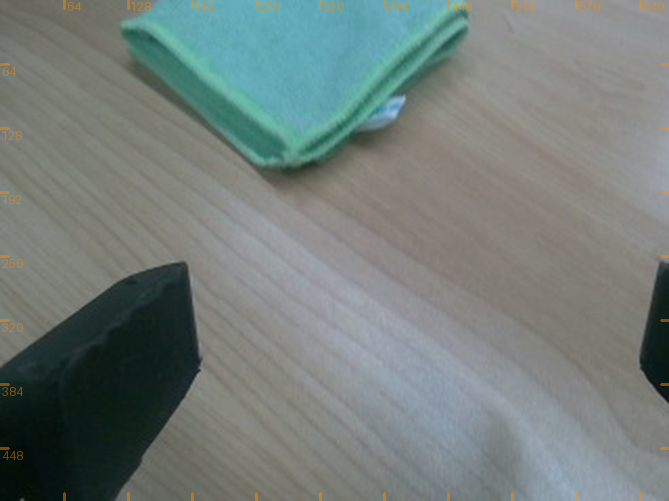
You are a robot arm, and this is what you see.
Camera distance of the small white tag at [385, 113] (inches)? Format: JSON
{"value_in": 7.5}
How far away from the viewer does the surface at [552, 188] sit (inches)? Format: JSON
{"value_in": 7.2}
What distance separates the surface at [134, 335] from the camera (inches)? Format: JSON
{"value_in": 2.8}
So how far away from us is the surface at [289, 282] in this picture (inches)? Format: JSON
{"value_in": 6.7}
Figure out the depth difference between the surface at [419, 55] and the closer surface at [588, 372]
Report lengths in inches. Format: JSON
{"value_in": 2.1}
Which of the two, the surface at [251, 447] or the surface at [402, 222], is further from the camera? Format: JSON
{"value": "surface at [402, 222]"}
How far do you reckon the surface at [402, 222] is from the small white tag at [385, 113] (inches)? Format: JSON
{"value_in": 1.9}
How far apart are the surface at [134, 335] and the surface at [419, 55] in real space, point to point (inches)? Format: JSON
{"value_in": 6.9}
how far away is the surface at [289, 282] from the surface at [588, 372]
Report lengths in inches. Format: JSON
{"value_in": 4.3}
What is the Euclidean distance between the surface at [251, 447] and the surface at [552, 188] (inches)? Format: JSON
{"value_in": 6.0}
